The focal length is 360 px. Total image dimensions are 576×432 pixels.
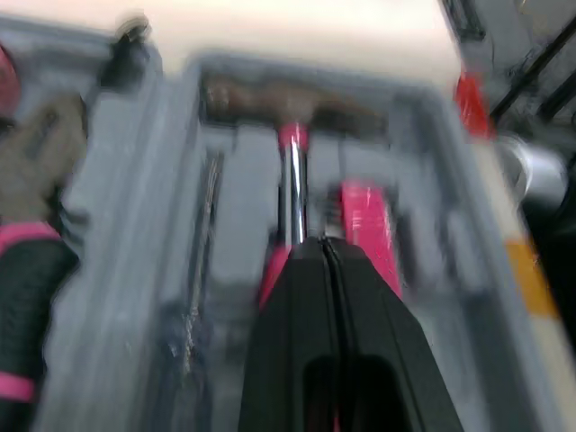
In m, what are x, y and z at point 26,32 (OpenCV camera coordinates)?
(-0.107, -0.074, 0.143)

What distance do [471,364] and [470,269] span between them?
33 mm

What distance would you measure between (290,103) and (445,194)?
7.5cm

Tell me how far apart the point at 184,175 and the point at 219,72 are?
0.178ft

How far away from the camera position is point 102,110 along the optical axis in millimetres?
135

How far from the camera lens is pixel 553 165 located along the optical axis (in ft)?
0.907

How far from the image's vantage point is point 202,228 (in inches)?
4.58

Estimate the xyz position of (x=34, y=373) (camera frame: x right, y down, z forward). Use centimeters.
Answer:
(-6.2, 3.8, 8.5)

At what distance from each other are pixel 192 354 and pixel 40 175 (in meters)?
0.076

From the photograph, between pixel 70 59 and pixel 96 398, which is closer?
pixel 96 398

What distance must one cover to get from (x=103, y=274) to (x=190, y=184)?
41mm

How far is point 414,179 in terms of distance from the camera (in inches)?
5.89

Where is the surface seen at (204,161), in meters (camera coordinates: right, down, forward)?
(-0.032, -0.020, 0.131)

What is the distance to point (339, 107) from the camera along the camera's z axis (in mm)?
157

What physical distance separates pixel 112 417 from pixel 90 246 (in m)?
0.047

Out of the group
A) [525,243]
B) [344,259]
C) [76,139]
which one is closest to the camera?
[344,259]

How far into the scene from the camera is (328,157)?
0.142 meters

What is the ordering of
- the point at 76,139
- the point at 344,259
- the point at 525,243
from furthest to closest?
the point at 525,243
the point at 76,139
the point at 344,259

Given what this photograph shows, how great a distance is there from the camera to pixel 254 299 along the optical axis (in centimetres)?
10.9

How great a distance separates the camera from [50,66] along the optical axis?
144mm

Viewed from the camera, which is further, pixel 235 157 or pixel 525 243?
pixel 525 243

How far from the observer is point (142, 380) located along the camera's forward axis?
0.090 metres

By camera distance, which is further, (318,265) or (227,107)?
(227,107)
